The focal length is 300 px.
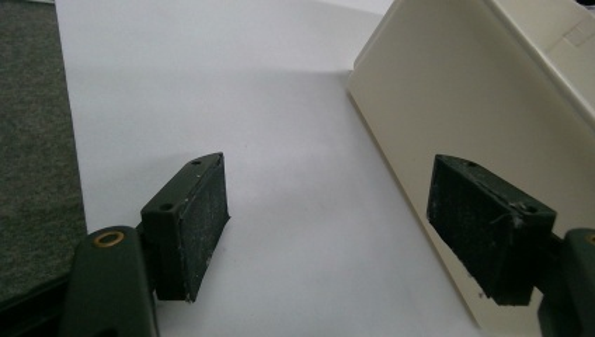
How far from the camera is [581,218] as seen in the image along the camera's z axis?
0.334 feet

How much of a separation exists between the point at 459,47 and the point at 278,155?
89 millimetres

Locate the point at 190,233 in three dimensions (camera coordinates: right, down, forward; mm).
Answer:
(-24, 15, 69)

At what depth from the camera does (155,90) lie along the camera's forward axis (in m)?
0.131

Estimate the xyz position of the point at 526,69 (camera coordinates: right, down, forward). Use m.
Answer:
(0.081, -0.034, 0.105)

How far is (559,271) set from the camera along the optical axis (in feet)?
0.202

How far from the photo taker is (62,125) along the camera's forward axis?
2.576 feet

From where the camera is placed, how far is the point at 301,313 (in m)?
0.111

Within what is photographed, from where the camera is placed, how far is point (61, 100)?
817 mm

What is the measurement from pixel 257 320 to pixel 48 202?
2.632 feet

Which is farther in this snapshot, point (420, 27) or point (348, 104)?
point (348, 104)

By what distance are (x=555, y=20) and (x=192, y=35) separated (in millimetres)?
290

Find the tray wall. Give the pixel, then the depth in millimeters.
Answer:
(449,98), 132 millimeters

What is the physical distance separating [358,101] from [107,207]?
0.446ft

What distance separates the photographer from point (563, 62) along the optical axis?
0.964ft

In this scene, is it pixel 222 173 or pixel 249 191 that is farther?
pixel 249 191

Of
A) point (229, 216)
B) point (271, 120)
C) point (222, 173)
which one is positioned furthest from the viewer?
point (271, 120)

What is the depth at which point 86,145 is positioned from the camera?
0.107 m
